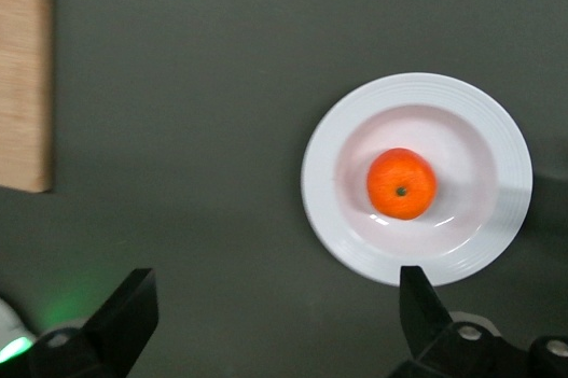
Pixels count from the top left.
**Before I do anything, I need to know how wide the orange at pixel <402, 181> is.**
The real width of the orange at pixel <402, 181> is roughly 2.6 inches.

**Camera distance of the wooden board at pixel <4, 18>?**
The camera's distance to the wooden board at pixel <4, 18> comes out to 18.2 inches.

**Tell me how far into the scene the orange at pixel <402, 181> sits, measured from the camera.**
The depth at the orange at pixel <402, 181> is 15.3 inches.

